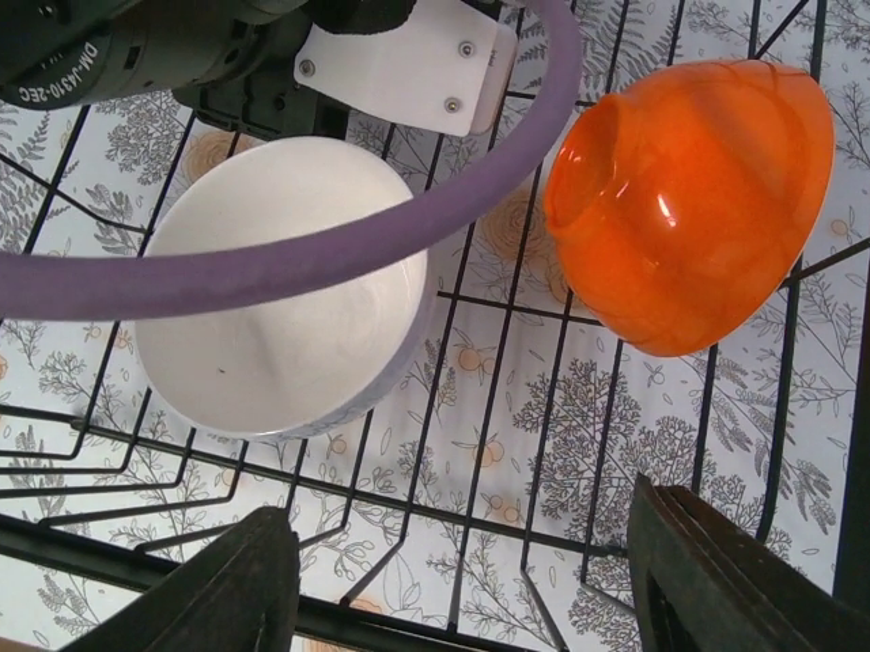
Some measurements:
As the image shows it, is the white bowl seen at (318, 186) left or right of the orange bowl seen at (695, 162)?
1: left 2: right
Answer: 1
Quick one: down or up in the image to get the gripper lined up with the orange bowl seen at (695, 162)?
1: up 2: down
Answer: 1
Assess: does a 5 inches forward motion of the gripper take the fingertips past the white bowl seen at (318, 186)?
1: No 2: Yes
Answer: 1
